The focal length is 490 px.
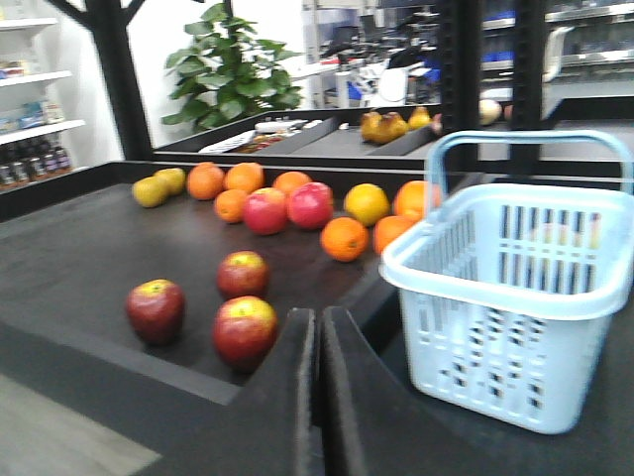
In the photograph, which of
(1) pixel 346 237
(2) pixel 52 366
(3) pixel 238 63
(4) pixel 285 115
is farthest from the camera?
(3) pixel 238 63

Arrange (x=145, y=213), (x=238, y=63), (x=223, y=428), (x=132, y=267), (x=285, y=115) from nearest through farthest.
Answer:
(x=223, y=428)
(x=132, y=267)
(x=145, y=213)
(x=285, y=115)
(x=238, y=63)

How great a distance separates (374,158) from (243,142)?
0.676 m

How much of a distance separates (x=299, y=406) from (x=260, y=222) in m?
0.895

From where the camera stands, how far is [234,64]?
3.091 m

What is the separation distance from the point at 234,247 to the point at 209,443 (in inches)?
35.66

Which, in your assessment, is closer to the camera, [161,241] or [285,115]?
[161,241]

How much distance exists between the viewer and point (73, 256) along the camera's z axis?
1.020 m

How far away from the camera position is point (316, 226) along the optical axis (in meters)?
0.972

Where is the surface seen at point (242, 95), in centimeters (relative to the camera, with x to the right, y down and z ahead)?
(-42.7, -76.5, 295.0)

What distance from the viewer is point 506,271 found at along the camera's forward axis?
25.77 inches

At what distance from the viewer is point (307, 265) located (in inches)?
33.13

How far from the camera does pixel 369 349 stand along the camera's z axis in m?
0.095

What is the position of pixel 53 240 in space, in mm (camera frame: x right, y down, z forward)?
(-591, 40, 1129)

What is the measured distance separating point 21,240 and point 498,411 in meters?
1.109

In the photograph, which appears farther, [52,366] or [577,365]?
[52,366]

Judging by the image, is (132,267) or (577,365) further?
(132,267)

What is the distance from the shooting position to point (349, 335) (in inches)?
4.01

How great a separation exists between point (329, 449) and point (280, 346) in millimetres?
23

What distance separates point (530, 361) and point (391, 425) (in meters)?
0.390

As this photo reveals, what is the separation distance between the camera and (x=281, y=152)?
167.3 centimetres

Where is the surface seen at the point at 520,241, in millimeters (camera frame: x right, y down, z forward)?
(266, 24, 631)

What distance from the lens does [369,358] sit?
0.093m
